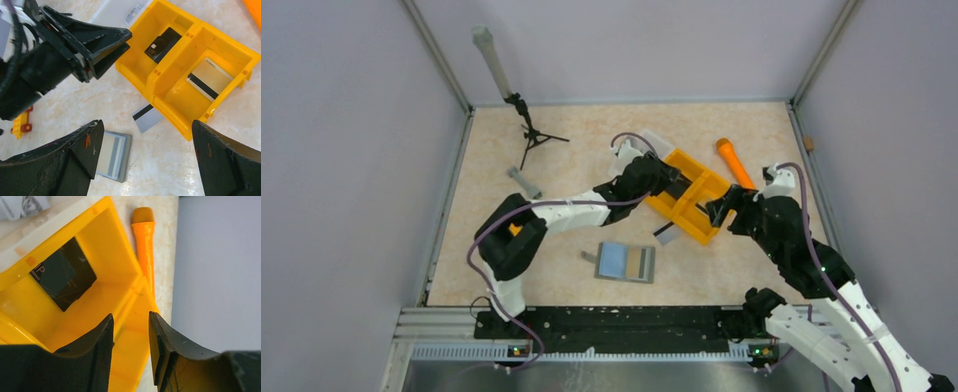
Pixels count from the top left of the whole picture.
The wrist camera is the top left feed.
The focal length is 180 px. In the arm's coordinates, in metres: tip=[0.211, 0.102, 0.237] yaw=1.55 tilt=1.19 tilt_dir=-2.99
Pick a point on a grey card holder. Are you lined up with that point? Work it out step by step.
Grey card holder: pixel (115, 156)
Spot straight below the gripper: (193, 139)
Error right in the picture ≈ -0.171 m
Error up in the picture ≈ -0.032 m
Picture right, in the arm's axes = (cos(yaw), sin(yaw)) = (cos(1.55), sin(1.55)) = (0.021, 1.000)
Picture up, in the arm's axes = (-sin(yaw), cos(yaw)) = (-1.000, 0.021)
Move = error right × picture right + error up × picture up = -0.171 × (0.021, 1.000) + (-0.032) × (-1.000, 0.021) = (0.028, -0.172) m
Goal = tip + move = (0.211, 0.102) + (0.028, -0.172) = (0.239, -0.070) m
Distance to move = √(0.028² + (-0.172)²) = 0.174 m
Lined up (within 0.02 m)? 0.174 ≥ 0.02, so no
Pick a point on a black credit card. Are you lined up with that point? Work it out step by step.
Black credit card: pixel (163, 43)
Spot straight below the gripper: (193, 139)
Error right in the picture ≈ -0.052 m
Error up in the picture ≈ 0.224 m
Picture right, in the arm's axes = (cos(yaw), sin(yaw)) = (cos(1.55), sin(1.55)) = (0.021, 1.000)
Picture up, in the arm's axes = (-sin(yaw), cos(yaw)) = (-1.000, 0.021)
Move = error right × picture right + error up × picture up = -0.052 × (0.021, 1.000) + 0.224 × (-1.000, 0.021) = (-0.225, -0.047) m
Goal = tip + move = (0.211, 0.102) + (-0.225, -0.047) = (-0.014, 0.055) m
Distance to move = √((-0.225)² + (-0.047)²) = 0.230 m
Lined up (within 0.02 m)? 0.230 ≥ 0.02, so no
